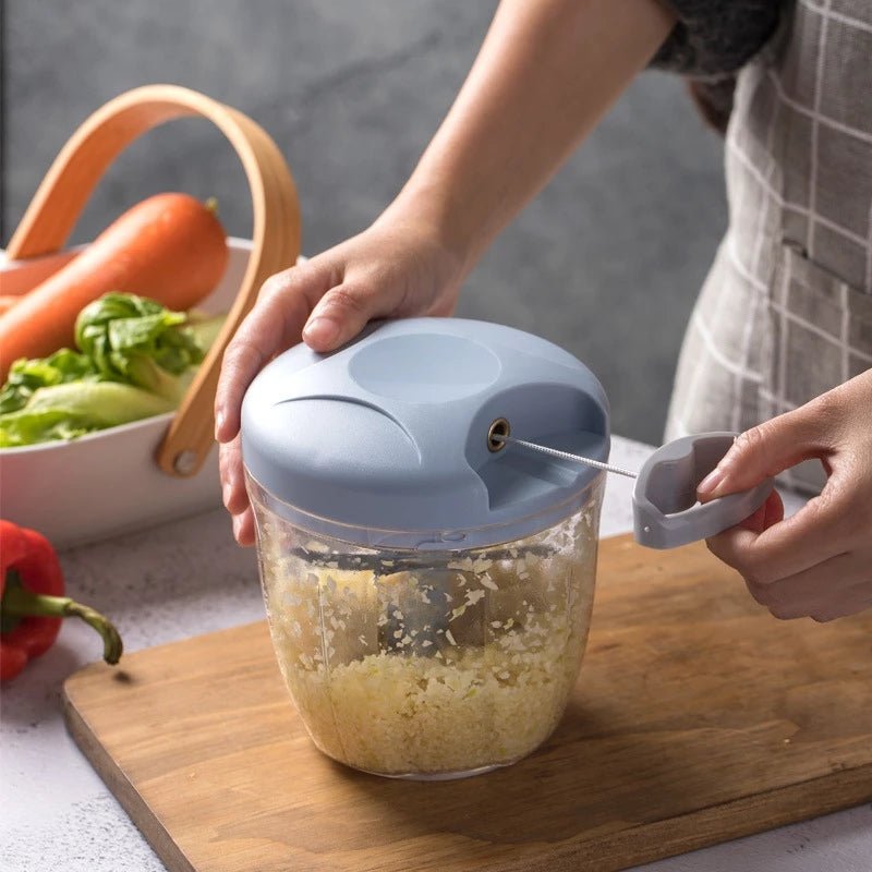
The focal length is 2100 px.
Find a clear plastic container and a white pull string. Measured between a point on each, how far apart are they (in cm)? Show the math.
Clear plastic container: at (427, 641), depth ≈ 72.2 cm
White pull string: at (566, 456), depth ≈ 71.0 cm
Difference across the image ≈ 7.9 cm
Depth difference = 72.2 - 71.0 = 1.2 cm
Straight-line distance = sqrt(difference across the image^2 + depth difference^2) = sqrt(7.9^2 + 1.2^2) = 8.0 cm
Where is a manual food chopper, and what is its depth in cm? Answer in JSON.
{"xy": [430, 541], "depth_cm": 69.5}
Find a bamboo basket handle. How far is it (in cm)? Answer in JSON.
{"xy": [265, 232], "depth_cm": 92.3}
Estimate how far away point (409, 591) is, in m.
0.715
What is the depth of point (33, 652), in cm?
85.6
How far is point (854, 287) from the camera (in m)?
0.942
